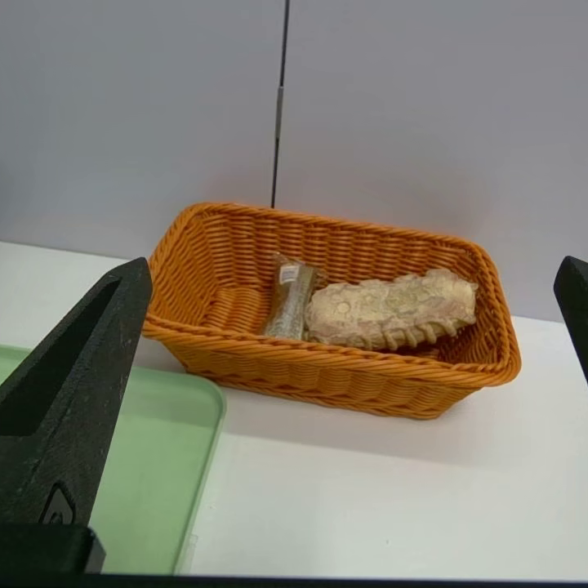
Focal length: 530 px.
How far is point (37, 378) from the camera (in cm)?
8.6
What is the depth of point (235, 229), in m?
0.52
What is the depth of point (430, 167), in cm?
48.3
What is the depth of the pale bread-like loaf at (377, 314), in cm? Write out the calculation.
Physical size ≈ 14.3 cm
Endpoints: (307, 325), (475, 301)
Apparent size = sqrt((475 - 307)^2 + (325 - 301)^2) = 170 px
Distance = focal length * physical size / apparent size = 530 * 14.3 / 170 = 44.6 cm
